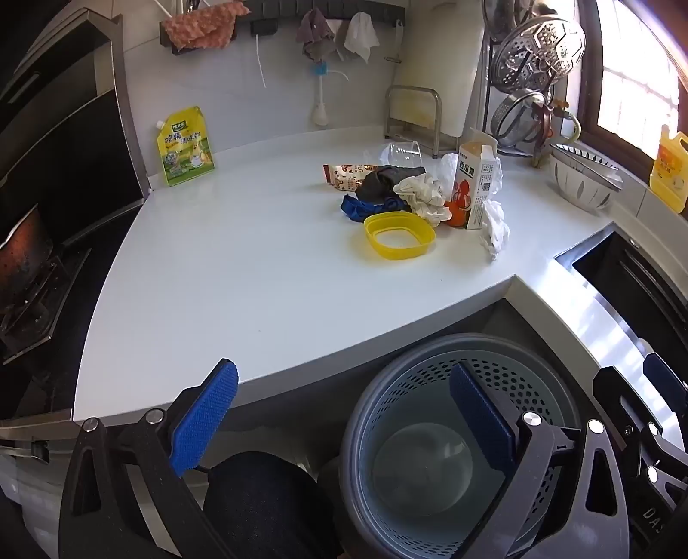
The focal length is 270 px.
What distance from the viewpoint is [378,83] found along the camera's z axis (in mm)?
558

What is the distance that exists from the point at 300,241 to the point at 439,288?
0.528 ft

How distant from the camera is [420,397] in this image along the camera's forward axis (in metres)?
0.347

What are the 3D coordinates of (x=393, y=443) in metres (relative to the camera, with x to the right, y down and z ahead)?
(0.089, 0.281, 0.412)

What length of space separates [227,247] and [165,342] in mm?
140

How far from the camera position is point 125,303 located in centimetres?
23.0

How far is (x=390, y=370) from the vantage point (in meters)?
0.251

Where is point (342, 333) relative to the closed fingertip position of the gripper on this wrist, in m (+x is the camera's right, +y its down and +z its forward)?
(-0.001, 0.001, 0.073)

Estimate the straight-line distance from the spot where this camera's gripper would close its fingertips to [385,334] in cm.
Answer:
8.2

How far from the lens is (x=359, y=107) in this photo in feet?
1.964

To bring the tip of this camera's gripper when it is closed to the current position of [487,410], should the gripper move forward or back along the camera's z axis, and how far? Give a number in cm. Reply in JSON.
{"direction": "back", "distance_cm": 5.9}

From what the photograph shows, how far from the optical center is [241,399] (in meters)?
0.188

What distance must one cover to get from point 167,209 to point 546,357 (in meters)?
0.645

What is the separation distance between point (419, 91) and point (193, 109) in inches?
21.09

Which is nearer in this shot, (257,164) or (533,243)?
(533,243)

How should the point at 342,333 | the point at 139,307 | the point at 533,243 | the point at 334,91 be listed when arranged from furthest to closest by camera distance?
the point at 334,91, the point at 533,243, the point at 139,307, the point at 342,333

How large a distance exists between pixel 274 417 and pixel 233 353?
0.097 meters

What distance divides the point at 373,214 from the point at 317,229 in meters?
0.073

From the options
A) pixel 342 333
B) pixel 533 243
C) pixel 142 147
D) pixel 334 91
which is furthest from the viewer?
pixel 334 91

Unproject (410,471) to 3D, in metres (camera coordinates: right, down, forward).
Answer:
(0.114, 0.317, 0.366)

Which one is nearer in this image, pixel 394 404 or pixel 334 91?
pixel 394 404

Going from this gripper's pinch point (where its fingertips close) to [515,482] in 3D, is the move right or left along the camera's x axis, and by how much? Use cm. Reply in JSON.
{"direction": "right", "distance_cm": 4.2}

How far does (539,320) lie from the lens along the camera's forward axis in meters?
0.230

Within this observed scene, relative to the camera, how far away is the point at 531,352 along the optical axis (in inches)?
9.62

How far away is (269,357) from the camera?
189 millimetres

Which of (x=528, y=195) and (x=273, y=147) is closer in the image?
(x=528, y=195)

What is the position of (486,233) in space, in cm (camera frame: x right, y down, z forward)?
(17.7, -6.8, 29.0)
